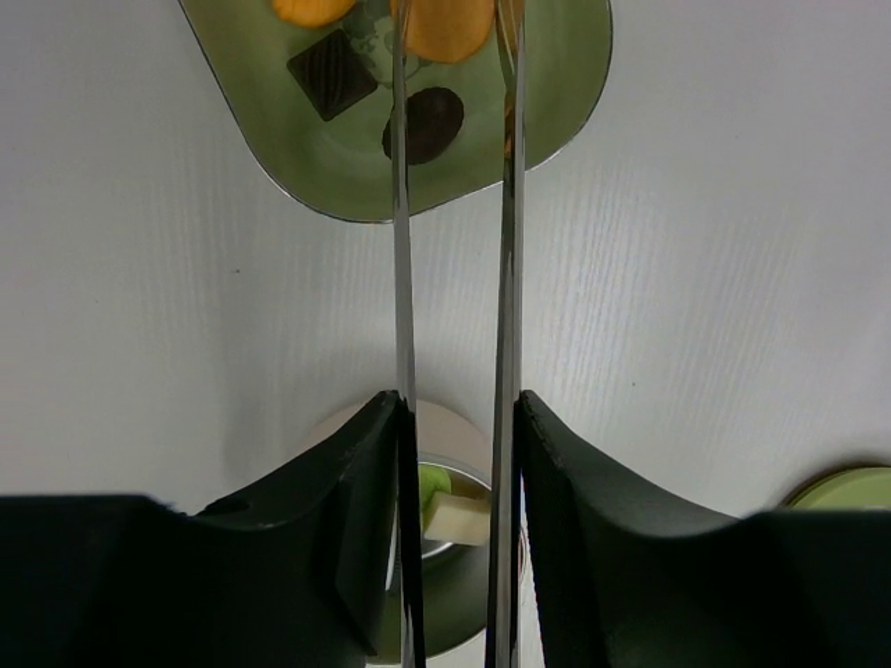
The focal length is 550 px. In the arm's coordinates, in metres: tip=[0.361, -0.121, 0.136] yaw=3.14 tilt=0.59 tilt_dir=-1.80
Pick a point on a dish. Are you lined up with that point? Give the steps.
Dish: pixel (557, 84)
Spot straight below the gripper: (421, 300)
Gap right in the picture ≈ 0.056 m
Gap up in the picture ≈ 0.094 m
Picture right, in the arm's axes = (cos(yaw), sin(yaw)) = (cos(3.14), sin(3.14)) = (-1.000, 0.002)
Picture up, in the arm's axes = (-sin(yaw), cos(yaw)) = (-0.002, -1.000)
Move = gap right × picture right + gap up × picture up = 0.056 × (-1.000, 0.002) + 0.094 × (-0.002, -1.000) = (-0.056, -0.094) m
Target = tip + move = (0.361, -0.121) + (-0.056, -0.094) = (0.305, -0.215) m
Distance to move = √((-0.056)² + (-0.094)²) = 0.109 m
Lined up (within 0.02 m)? 0.109 ≥ 0.02, so no
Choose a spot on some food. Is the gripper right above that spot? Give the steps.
Food: pixel (425, 123)
Spot straight below the gripper: (421, 300)
Gap right in the picture ≈ 0.003 m
Gap up in the picture ≈ 0.080 m
Picture right, in the arm's axes = (cos(yaw), sin(yaw)) = (cos(3.14), sin(3.14)) = (-1.000, 0.002)
Picture up, in the arm's axes = (-sin(yaw), cos(yaw)) = (-0.002, -1.000)
Move = gap right × picture right + gap up × picture up = 0.003 × (-1.000, 0.002) + 0.080 × (-0.002, -1.000) = (-0.003, -0.080) m
Target = tip + move = (0.361, -0.121) + (-0.003, -0.080) = (0.358, -0.201) m
Distance to move = √((-0.003)² + (-0.080)²) = 0.080 m
Lined up (within 0.02 m)? 0.080 ≥ 0.02, so no
